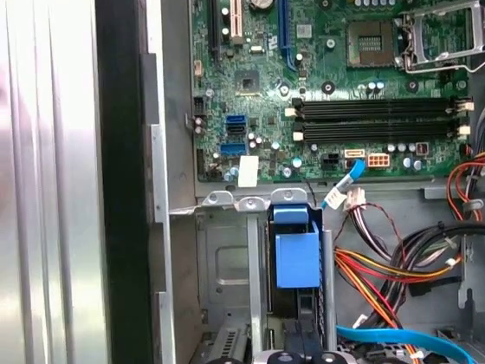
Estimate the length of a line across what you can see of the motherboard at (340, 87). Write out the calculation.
Physical size ≈ 24.7 cm
Endpoints: (193, 87), (467, 87)
Apparent size = 467 − 193 = 274 px
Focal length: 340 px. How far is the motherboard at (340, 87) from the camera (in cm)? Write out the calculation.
Distance from the camera = focal length × physical size / apparent size = 340 × 24.7 / 274 = 30.6 cm
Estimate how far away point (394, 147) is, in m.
0.301
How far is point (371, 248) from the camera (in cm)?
31.6
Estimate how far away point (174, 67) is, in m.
0.263
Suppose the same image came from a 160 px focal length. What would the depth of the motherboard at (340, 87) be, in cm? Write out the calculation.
Distance from the camera = focal length × physical size / apparent size = 160 × 24.7 / 274 = 14.4 cm
